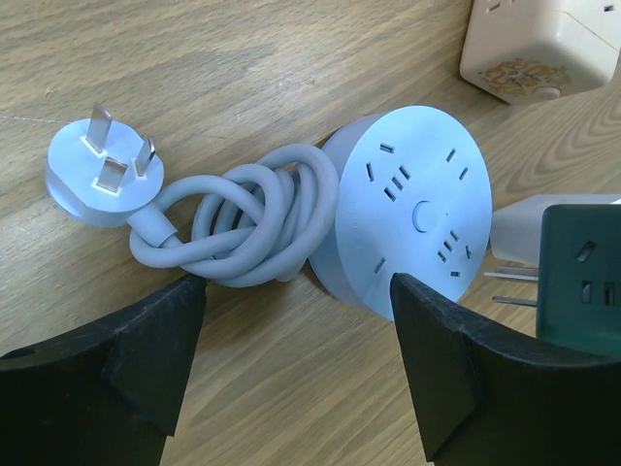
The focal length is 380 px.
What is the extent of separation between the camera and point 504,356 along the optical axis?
6.5 cm

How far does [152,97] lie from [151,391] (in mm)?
114

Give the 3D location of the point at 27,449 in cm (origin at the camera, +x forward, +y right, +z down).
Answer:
(6.1, -4.6, 3.4)

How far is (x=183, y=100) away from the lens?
0.158 meters

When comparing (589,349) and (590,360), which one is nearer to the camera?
(590,360)

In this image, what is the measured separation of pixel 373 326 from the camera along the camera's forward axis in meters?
0.209

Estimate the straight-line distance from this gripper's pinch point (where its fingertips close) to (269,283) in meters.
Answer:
0.037

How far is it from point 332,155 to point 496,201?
0.429 ft

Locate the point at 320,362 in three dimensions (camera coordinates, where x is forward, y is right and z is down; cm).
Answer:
(19.8, 0.4, 6.5)

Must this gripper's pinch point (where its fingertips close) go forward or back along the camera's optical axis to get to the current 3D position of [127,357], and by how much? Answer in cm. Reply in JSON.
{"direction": "back", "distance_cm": 6.2}

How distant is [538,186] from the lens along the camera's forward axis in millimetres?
254

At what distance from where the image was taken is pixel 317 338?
0.196 m

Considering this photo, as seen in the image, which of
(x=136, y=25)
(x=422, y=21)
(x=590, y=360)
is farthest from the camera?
(x=422, y=21)

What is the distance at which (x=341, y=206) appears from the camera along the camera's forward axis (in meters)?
0.153

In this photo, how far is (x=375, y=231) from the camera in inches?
6.42

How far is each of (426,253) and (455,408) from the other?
0.101 meters

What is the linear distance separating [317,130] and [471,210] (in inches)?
3.41

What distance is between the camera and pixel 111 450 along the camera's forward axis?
0.081m

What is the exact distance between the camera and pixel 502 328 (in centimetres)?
8.9

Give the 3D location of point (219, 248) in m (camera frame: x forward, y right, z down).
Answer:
(0.135, -0.033, 0.003)

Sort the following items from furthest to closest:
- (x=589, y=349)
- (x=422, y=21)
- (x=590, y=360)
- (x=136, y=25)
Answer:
(x=422, y=21) → (x=136, y=25) → (x=589, y=349) → (x=590, y=360)

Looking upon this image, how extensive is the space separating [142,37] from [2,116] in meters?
0.058

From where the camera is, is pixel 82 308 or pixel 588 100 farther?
pixel 588 100

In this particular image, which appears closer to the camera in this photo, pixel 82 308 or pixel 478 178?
pixel 82 308

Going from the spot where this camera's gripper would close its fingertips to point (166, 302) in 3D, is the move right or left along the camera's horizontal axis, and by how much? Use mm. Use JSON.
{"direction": "left", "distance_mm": 37}

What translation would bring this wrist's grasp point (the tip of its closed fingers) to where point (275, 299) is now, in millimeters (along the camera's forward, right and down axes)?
(35, -13, 13)

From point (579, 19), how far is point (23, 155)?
9.41 inches
